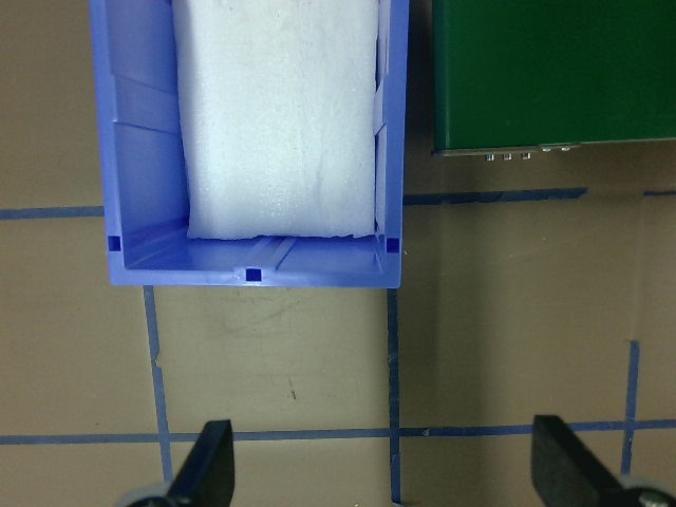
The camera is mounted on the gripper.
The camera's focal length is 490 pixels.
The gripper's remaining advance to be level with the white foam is 274 mm.
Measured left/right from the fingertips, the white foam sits 67 mm left.
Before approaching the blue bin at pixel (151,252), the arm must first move 158 mm left and 35 mm up.
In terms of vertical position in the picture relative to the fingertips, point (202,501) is further down.
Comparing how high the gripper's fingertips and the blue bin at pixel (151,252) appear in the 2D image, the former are lower.
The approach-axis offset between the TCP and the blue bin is 217 mm.
